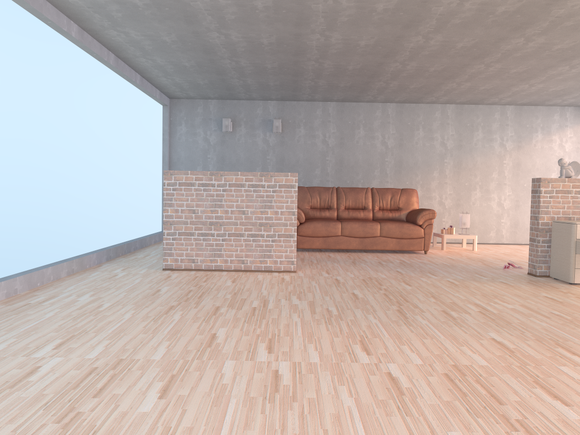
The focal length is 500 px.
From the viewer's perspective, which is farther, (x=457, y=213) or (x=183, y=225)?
(x=457, y=213)

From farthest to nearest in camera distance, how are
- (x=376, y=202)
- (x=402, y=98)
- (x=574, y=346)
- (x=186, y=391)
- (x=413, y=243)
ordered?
(x=402, y=98) → (x=376, y=202) → (x=413, y=243) → (x=574, y=346) → (x=186, y=391)

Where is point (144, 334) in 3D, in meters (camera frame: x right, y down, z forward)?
(-0.85, 0.68, 2.93)

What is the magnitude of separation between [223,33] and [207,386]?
4.00m

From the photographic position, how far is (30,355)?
252 centimetres

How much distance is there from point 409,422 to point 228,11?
12.7ft

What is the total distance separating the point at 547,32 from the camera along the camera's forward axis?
16.2ft

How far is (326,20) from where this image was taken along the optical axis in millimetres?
4725

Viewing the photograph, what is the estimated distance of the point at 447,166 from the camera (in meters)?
8.93

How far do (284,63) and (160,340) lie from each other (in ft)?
14.5

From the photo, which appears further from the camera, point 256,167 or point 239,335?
point 256,167

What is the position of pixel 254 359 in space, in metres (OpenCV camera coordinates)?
(-0.18, 0.71, 2.53)

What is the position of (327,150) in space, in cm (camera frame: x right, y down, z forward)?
(66, -118, 891)

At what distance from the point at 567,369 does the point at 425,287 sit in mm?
2149

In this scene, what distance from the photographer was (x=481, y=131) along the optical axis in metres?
8.90

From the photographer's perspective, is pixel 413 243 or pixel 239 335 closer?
pixel 239 335

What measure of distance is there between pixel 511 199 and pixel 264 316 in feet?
22.9

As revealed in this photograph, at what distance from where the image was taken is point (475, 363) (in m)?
2.52

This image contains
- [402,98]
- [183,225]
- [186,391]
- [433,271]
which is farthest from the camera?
[402,98]

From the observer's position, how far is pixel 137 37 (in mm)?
5360

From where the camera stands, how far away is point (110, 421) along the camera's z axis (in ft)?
5.98

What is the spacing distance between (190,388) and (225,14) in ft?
11.8

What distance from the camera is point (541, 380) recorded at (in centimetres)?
231
